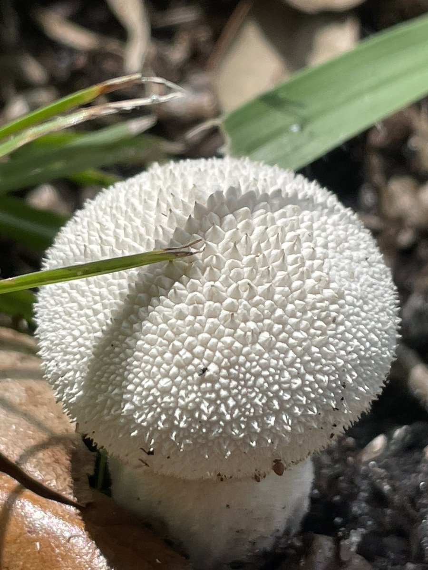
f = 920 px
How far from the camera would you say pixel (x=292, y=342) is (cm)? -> 10.2 cm
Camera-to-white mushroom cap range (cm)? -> 10.2 cm
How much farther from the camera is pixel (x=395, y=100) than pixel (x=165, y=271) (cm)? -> 3.7 cm
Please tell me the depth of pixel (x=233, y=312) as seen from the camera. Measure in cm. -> 10.2 cm
